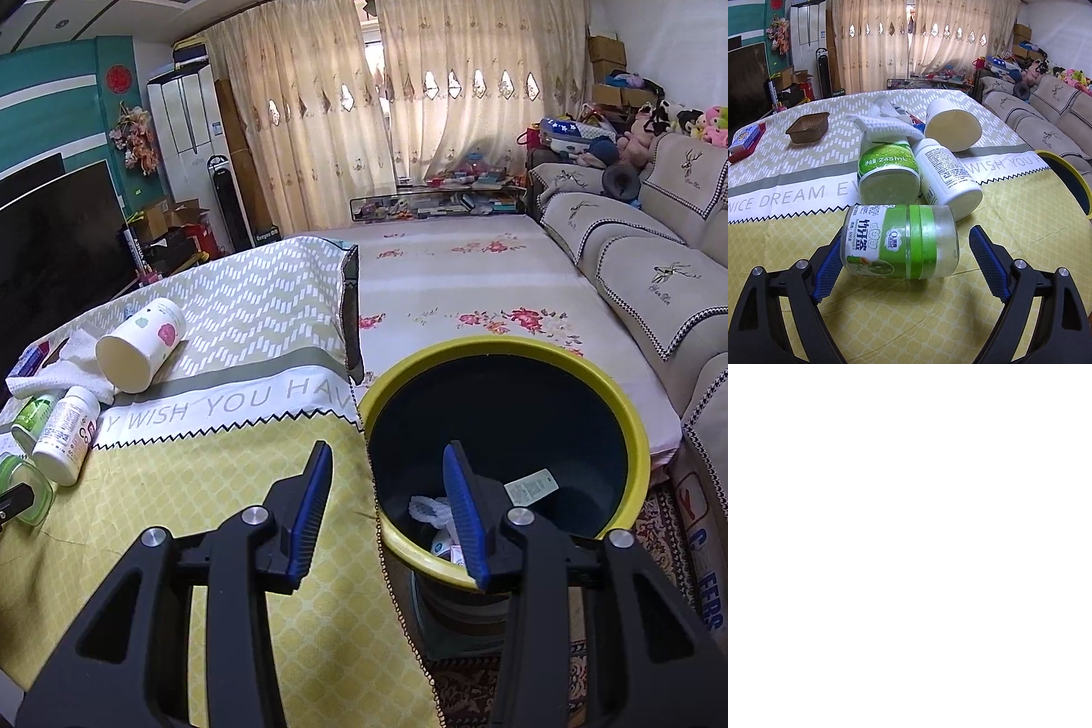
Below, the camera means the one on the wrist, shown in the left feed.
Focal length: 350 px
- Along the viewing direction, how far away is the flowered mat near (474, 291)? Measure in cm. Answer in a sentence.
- The distance from the camera to the flowered mat near (474, 291) is 133 cm.
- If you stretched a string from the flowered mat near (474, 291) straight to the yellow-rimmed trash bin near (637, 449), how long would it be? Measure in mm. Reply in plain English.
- Straight-line distance, the flowered mat near (474, 291) to the yellow-rimmed trash bin near (637, 449): 1223 mm.
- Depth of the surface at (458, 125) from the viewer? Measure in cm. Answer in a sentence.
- The surface at (458, 125) sits 212 cm from the camera.
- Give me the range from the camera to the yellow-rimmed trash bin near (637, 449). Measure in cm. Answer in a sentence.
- From the viewpoint of this photo, the yellow-rimmed trash bin near (637, 449) is 19 cm away.
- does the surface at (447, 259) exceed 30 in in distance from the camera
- yep
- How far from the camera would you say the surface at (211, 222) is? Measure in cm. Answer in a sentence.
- The camera sees the surface at (211, 222) at a depth of 224 cm.
